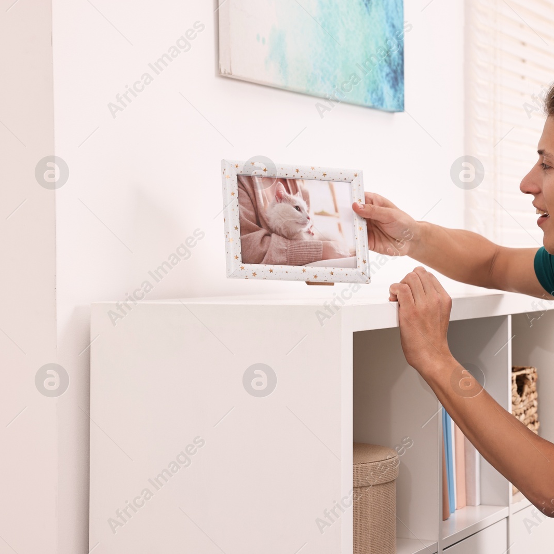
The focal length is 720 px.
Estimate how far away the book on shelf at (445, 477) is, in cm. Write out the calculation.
Edge pixels: (443, 435), (443, 520)
True span ≈ 16.2 cm
Span in the image = 520 − 435 = 85 px
Depth = focal length × true span / span in the image = 720 × 16.2 / 85 = 137.2 cm
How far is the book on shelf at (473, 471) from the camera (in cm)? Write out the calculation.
Edge pixels: (469, 441), (471, 505)
True span ≈ 13.0 cm
Span in the image = √((471 − 469)² + (505 − 441)²) = 64 px
Depth = focal length × true span / span in the image = 720 × 13.0 / 64 = 146.2 cm
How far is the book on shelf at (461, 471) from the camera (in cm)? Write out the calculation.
Edge pixels: (459, 427), (461, 508)
True span ≈ 16.1 cm
Span in the image = √((461 − 459)² + (508 − 427)²) = 81 px
Depth = focal length × true span / span in the image = 720 × 16.1 / 81 = 143.1 cm
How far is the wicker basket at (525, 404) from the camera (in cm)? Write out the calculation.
Edge pixels: (531, 366), (534, 432)
True span ≈ 14.7 cm
Span in the image = √((534 − 531)² + (432 − 366)²) = 66 px
Depth = focal length × true span / span in the image = 720 × 14.7 / 66 = 160.4 cm
